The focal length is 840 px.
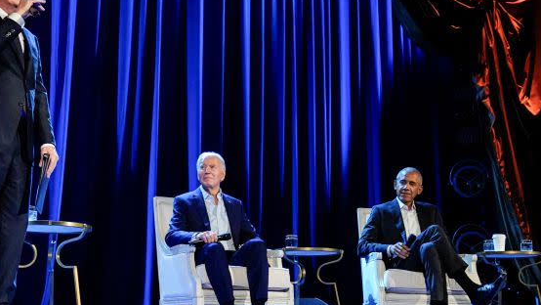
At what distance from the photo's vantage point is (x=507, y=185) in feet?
19.7

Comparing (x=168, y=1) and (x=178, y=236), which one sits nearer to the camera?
(x=178, y=236)

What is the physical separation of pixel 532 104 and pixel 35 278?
3709 millimetres

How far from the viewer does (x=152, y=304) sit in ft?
17.7

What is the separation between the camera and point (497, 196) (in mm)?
6114

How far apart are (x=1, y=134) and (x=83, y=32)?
110 inches

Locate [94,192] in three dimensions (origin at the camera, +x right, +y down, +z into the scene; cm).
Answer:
(-114, 26, 536)

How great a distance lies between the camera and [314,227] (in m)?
6.01

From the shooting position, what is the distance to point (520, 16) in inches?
247

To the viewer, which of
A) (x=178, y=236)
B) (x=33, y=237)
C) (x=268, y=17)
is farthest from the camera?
(x=268, y=17)

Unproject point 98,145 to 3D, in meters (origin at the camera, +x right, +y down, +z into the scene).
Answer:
(-1.12, -0.05, 5.40)

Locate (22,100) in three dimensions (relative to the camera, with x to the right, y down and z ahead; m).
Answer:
(-0.88, -0.19, 2.94)

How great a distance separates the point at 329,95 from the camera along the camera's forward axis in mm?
6238

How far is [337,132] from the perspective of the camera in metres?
6.27

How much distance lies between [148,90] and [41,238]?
3.96 ft

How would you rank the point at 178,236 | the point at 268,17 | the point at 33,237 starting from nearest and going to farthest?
the point at 178,236, the point at 33,237, the point at 268,17

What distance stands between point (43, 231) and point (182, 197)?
84cm

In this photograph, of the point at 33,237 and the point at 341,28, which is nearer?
the point at 33,237

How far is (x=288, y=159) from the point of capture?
19.8ft

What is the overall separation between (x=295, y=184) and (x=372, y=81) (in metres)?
1.07

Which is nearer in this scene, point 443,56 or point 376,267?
point 376,267

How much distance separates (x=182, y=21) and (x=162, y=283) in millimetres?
2052

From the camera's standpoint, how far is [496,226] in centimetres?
622
